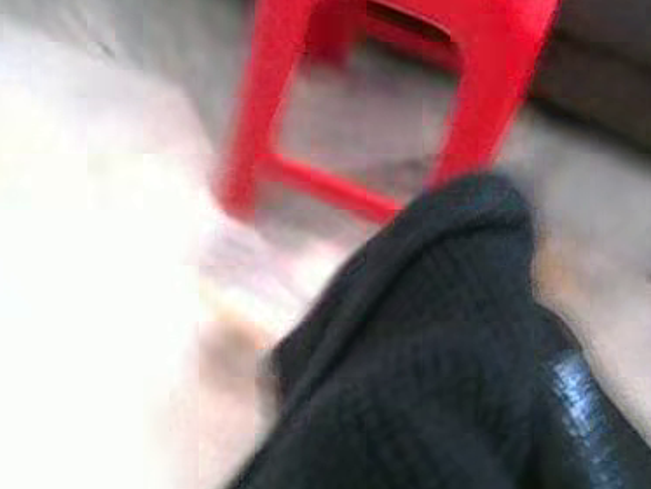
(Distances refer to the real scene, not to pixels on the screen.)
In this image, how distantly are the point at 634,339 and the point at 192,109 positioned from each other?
66.9cm

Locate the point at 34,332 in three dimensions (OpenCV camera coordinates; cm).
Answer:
(-33.4, 10.2, 83.5)

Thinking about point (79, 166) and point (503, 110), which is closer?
point (503, 110)

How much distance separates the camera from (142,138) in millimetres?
965

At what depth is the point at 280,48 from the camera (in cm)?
79.5

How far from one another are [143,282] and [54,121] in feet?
0.852

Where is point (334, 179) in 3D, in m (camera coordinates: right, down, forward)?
(0.014, -0.083, 0.915)

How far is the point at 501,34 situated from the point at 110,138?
53.6 cm

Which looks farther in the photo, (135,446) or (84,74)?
(84,74)

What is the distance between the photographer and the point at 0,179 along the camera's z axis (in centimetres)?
91.8

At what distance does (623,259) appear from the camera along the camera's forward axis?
96.5 centimetres

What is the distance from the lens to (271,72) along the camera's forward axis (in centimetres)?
82.7

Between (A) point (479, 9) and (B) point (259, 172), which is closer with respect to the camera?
(A) point (479, 9)

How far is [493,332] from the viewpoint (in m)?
0.063

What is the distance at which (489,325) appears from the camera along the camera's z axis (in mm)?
64

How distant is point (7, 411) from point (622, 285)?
30.64 inches

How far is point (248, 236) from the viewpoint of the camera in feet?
3.015
